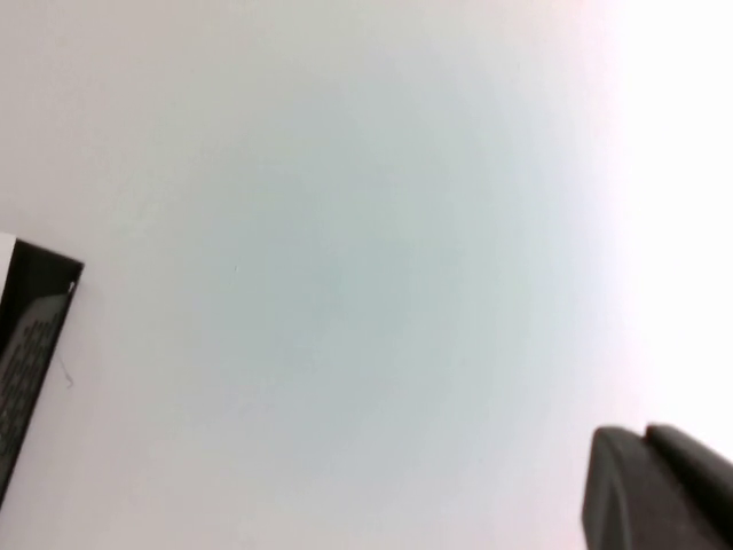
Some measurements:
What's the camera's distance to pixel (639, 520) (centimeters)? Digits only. 8
